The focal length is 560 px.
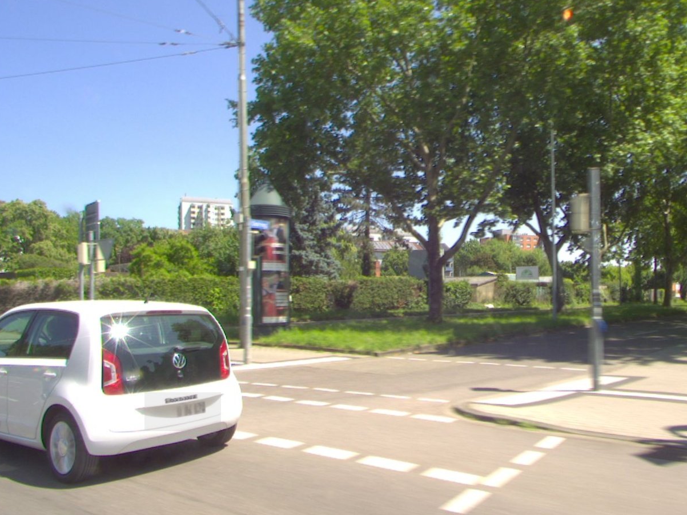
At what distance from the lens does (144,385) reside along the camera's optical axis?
438cm

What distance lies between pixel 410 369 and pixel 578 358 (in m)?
4.84

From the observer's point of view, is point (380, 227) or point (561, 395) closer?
point (561, 395)

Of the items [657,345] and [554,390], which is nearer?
[554,390]

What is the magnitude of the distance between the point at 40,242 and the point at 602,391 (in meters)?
79.7

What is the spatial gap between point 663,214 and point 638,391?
4621 centimetres

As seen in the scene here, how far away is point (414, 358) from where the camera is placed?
48.1ft

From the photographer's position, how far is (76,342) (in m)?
5.36

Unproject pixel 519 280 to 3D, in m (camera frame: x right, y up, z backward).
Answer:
(23.35, -2.82, -72.15)

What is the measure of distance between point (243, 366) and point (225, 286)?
31602mm

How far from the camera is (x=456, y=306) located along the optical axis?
170 feet

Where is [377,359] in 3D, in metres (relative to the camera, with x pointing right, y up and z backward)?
(0.88, -2.54, -14.39)

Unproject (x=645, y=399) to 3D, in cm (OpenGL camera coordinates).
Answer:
(459, -207, -796)

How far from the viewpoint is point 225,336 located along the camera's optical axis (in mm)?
5701

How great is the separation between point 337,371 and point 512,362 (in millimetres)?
4371

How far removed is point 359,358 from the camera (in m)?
14.8

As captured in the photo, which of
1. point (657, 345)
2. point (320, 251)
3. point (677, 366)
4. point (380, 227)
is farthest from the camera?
point (380, 227)

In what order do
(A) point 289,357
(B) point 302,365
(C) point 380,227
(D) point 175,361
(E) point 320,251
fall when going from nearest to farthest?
(D) point 175,361 → (B) point 302,365 → (A) point 289,357 → (E) point 320,251 → (C) point 380,227

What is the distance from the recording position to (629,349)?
1554 cm

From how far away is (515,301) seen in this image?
193 ft

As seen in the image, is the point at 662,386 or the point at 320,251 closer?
the point at 662,386

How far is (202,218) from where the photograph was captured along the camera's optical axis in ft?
177

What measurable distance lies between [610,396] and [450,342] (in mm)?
9434
